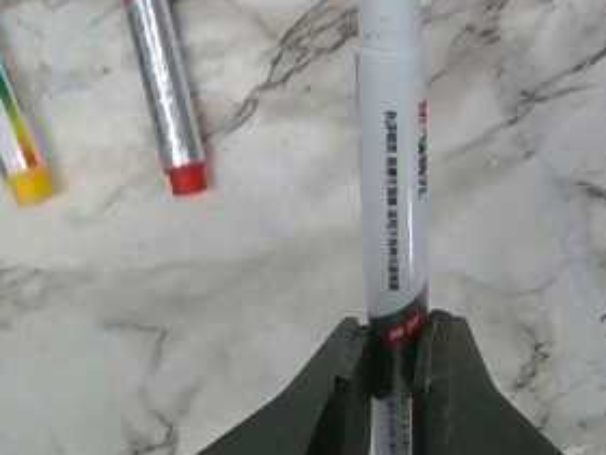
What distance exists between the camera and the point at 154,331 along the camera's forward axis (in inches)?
9.20

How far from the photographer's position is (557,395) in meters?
0.223

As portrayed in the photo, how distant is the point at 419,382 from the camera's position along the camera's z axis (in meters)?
0.117

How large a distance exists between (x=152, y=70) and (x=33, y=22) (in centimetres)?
3.5

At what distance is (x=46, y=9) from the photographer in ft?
0.742

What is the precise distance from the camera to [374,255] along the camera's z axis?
128 millimetres

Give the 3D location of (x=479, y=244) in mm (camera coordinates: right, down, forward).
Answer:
(47, 5, 220)

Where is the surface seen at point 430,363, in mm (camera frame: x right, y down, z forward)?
(18, 19, 118)

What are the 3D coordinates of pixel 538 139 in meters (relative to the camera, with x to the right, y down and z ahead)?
(0.061, -0.023, 0.215)

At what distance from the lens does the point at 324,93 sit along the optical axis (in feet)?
0.723

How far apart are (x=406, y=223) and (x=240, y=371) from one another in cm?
12.0

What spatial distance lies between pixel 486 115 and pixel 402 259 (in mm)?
101

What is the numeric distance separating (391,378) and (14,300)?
135mm

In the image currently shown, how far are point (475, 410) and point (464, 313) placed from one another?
5.05 inches

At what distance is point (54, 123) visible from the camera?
23.0 centimetres

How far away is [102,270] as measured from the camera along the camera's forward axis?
0.233 m

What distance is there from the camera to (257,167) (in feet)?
0.738
